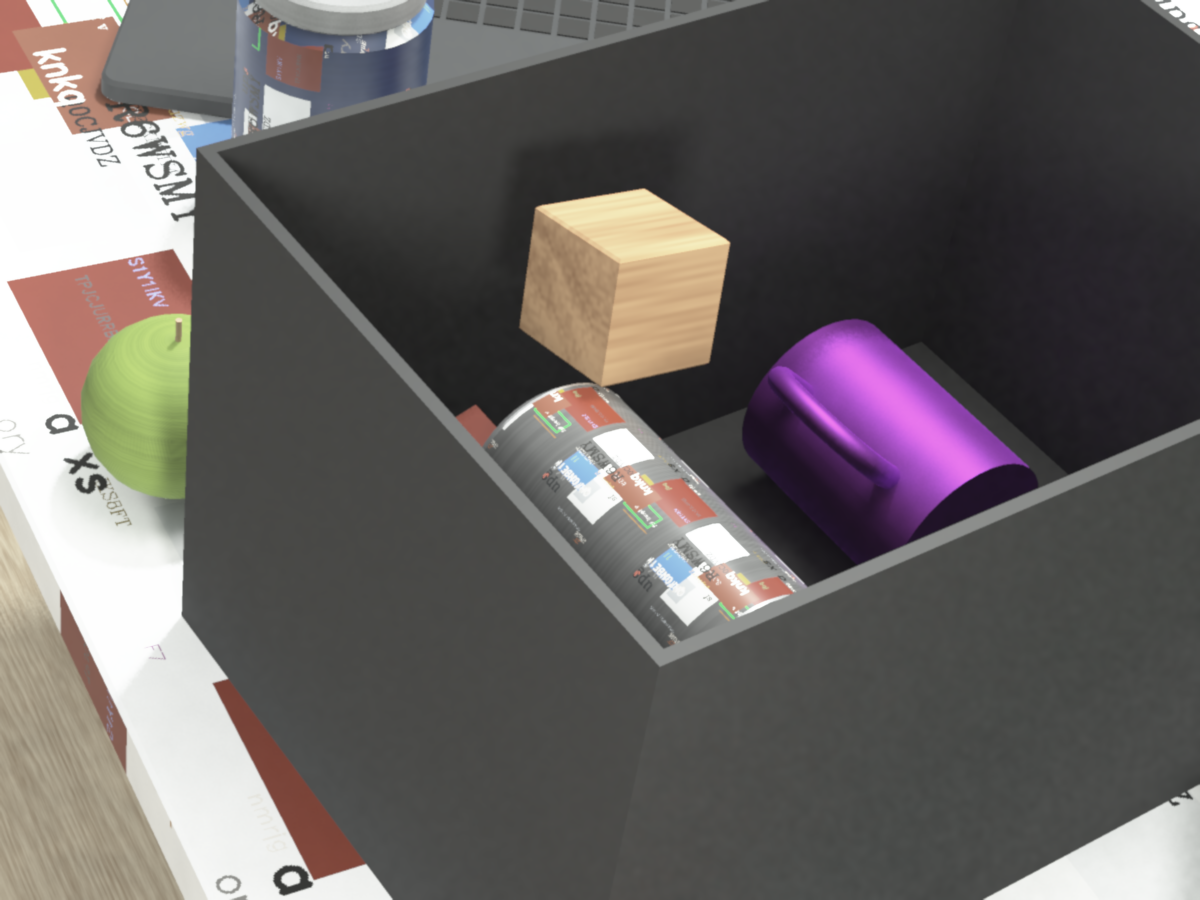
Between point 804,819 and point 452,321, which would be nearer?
point 804,819

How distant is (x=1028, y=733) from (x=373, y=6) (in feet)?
1.42

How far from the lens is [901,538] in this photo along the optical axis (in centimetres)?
97.6

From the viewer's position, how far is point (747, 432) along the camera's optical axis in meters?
1.04

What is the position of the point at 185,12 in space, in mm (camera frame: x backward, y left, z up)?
(-1256, 206, 218)

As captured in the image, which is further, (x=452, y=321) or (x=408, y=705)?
(x=452, y=321)

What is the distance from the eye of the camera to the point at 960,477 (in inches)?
38.30

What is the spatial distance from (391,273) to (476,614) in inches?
7.57

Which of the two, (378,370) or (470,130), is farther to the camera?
(470,130)

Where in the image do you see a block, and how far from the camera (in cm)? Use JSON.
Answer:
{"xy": [623, 286], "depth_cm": 83.2}

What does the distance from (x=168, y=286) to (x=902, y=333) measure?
1.078ft

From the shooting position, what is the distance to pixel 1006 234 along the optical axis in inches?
42.59

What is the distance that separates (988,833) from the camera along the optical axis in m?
0.88

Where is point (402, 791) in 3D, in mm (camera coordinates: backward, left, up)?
(-847, 66, -115)

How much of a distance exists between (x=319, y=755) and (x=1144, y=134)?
0.40m

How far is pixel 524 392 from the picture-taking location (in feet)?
3.29

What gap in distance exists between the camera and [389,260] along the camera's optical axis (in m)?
0.91

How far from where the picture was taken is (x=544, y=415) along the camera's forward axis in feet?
2.72
